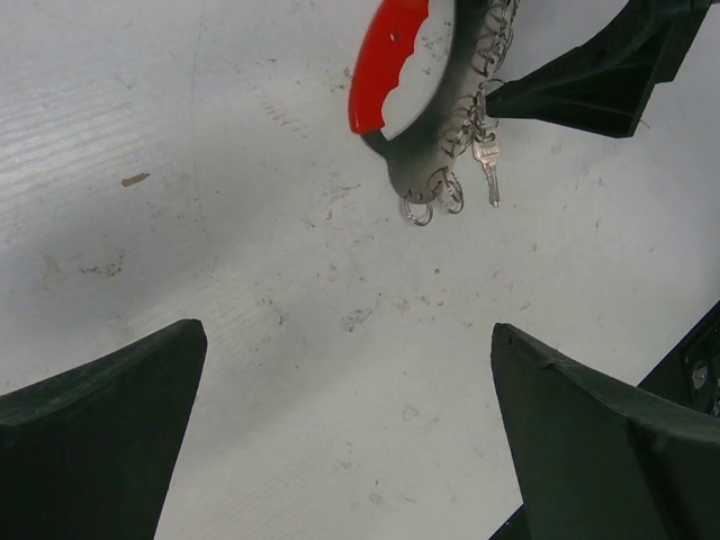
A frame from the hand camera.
Swiping the silver key at (486, 151) toward the gripper: left or right, from the camera's view? Left
Which vertical edge of the frame is the closest one to the silver key at (486, 151), right or left? Right
Rejecting the object shown higher in the frame, which of the silver key at (486, 151) or the red grip would be chosen? The silver key
